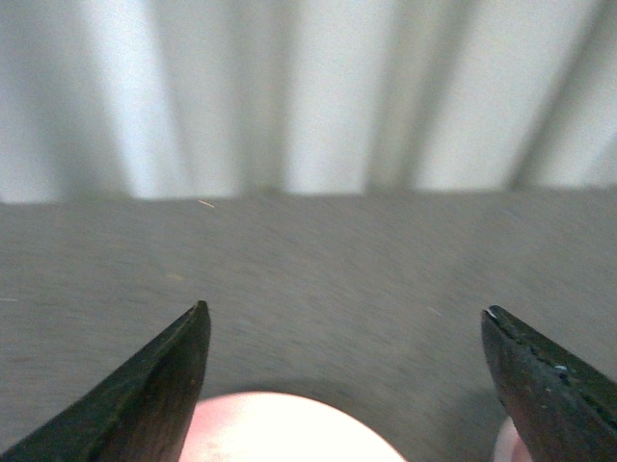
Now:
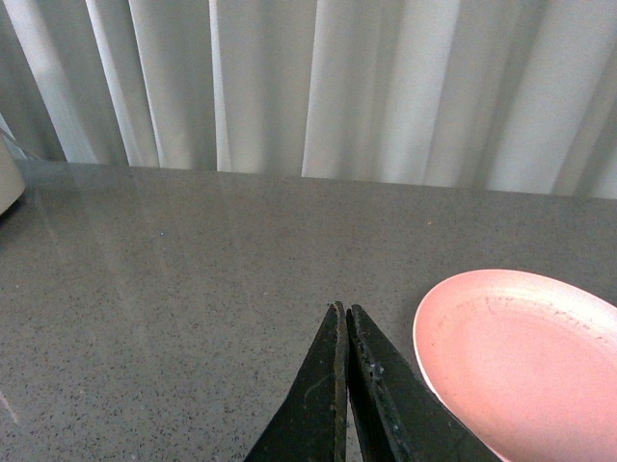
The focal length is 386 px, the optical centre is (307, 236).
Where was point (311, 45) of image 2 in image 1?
out of view
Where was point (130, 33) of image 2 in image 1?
out of view
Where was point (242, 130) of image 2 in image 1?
out of view
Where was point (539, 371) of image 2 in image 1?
out of view
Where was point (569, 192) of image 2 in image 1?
[380, 186]
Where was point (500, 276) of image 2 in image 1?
[223, 406]
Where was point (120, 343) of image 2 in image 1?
out of view
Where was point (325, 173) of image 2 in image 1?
[25, 188]
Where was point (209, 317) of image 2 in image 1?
out of view
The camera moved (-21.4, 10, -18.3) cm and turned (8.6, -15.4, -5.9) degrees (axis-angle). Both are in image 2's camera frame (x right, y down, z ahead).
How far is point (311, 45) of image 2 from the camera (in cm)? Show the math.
In image 1: out of view, so can't triangulate
Depth by eye: about 56.1 cm
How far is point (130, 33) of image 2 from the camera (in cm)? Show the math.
In image 1: out of view, so can't triangulate
Depth by eye: about 57.0 cm
